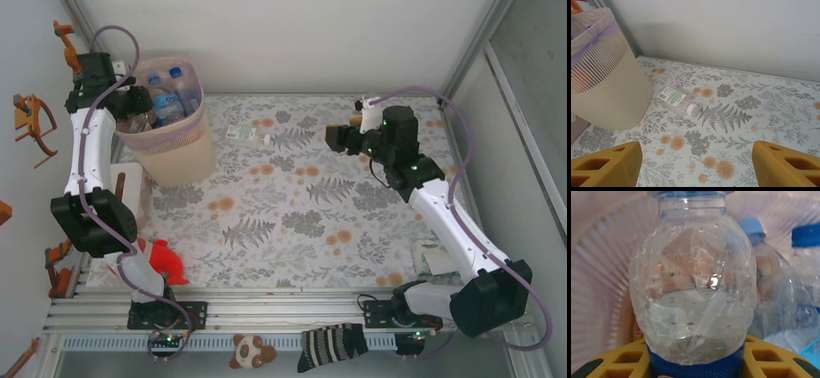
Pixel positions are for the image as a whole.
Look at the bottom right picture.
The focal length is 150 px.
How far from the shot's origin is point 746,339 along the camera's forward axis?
0.082 metres

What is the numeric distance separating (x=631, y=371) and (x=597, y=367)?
0.044ft

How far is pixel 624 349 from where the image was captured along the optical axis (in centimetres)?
7.2

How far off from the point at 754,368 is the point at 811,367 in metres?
0.021

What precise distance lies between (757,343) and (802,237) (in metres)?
0.118

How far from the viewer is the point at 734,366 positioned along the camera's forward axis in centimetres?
6.2

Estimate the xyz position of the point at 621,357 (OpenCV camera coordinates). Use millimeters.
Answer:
(-32, 32, 66)

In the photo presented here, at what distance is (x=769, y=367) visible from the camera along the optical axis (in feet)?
0.189

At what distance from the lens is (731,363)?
6.0cm

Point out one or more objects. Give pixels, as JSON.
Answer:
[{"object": "clear plastic bottle", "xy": [692, 288]}, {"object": "pink-lined bin", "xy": [598, 288]}]

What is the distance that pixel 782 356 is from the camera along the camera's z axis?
0.063m

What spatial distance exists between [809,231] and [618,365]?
0.171m

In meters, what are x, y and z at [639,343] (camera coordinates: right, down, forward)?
(-0.028, 0.030, 0.078)

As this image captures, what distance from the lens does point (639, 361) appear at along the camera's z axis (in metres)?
0.062

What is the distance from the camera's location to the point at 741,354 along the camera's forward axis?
0.063 m
